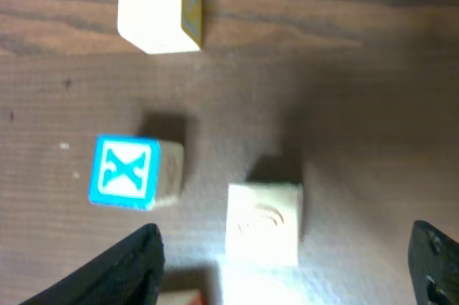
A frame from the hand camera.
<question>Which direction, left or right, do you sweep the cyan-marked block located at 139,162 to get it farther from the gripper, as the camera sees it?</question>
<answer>Left.</answer>
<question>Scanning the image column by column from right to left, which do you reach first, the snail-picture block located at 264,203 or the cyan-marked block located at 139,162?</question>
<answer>The snail-picture block.</answer>
